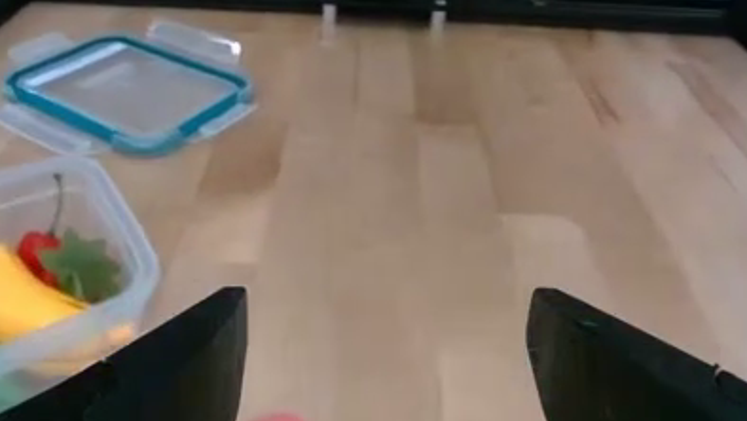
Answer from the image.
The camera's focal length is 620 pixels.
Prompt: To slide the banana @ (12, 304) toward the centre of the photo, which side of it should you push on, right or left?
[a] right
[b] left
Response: b

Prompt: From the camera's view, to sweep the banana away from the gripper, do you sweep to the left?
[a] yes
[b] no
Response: a

